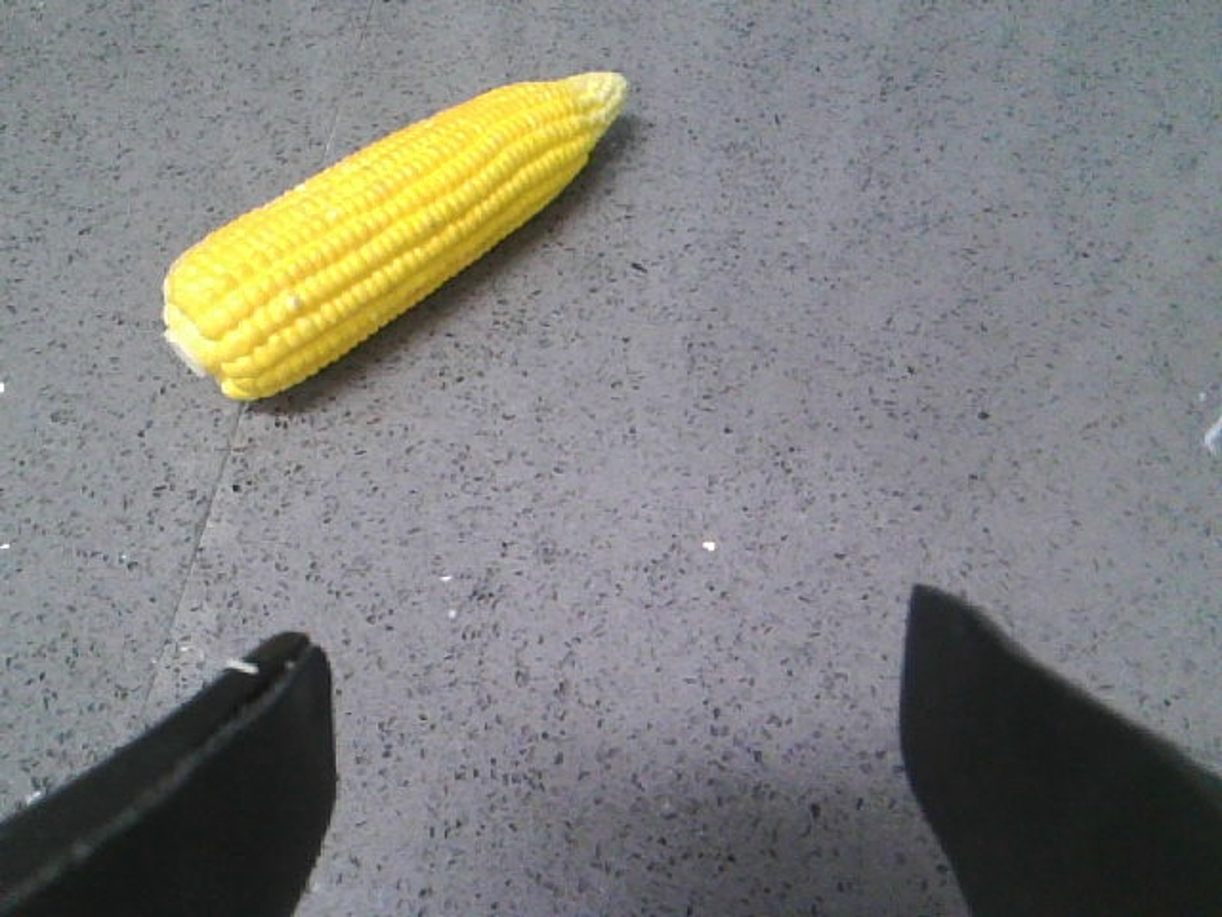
- object length the corn at <291, 285> (centimetres): 18
- width (the corn at <291, 285>) (centimetres): 5
